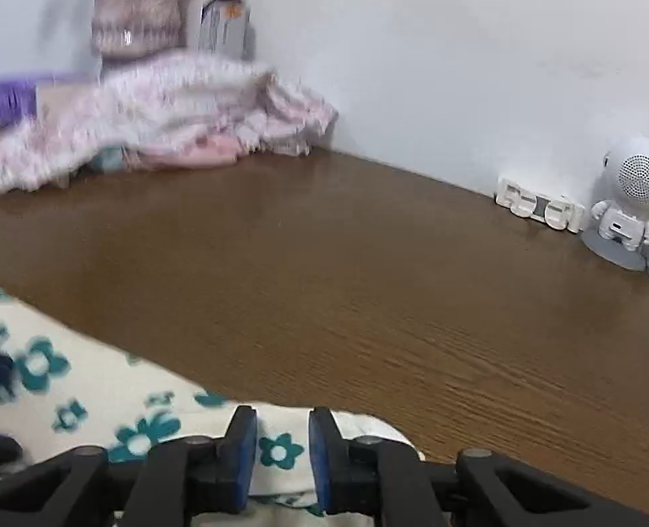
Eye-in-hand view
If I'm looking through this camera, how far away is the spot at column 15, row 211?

Looks like 36.3 cm.

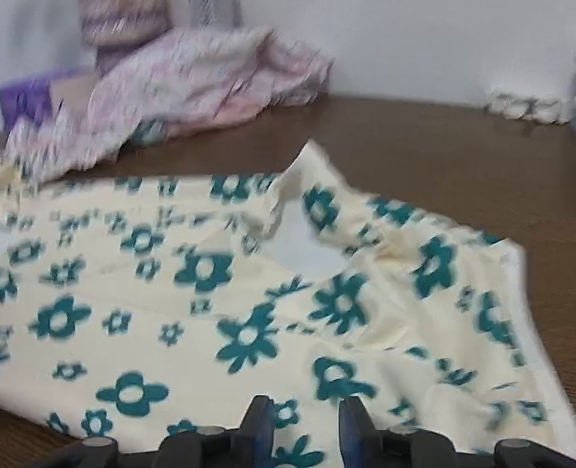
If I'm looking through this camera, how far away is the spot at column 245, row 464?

Looks like 8.8 cm.

